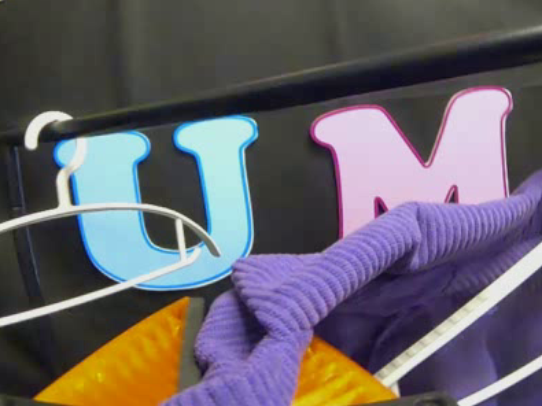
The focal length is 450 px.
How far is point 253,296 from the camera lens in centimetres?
11.2

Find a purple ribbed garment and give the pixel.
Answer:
(380, 266)

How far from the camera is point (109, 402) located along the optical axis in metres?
0.09

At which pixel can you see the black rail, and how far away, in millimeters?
(435, 61), 177 millimeters

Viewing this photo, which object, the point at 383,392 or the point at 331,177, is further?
the point at 331,177

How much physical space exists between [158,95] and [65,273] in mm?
372

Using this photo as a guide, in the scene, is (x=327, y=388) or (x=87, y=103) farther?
(x=87, y=103)

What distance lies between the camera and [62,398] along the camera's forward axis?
87mm

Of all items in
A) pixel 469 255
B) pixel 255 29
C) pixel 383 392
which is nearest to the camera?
pixel 383 392

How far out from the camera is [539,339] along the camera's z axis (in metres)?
0.17

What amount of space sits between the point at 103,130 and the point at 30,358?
26.49 inches

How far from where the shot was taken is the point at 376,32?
2.095ft

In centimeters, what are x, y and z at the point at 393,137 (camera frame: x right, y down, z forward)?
(19.3, -10.8, 66.6)

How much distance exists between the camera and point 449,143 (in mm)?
675

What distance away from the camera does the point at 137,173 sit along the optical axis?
64.5cm

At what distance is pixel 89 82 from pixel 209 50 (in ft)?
0.67

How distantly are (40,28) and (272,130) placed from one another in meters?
0.45

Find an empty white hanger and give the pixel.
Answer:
(37,266)

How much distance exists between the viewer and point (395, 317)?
0.18 meters

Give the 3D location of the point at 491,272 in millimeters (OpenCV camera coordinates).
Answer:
(92, 38, 167)
